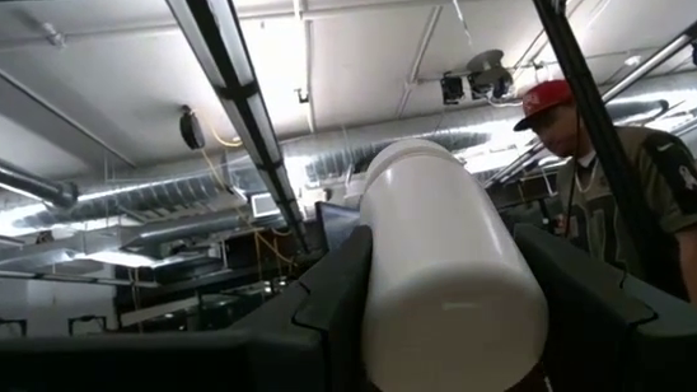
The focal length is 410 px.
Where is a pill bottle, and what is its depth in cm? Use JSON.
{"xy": [438, 266], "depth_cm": 7.4}
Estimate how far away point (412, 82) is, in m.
4.127
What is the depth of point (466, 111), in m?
4.762
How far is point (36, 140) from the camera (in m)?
3.446
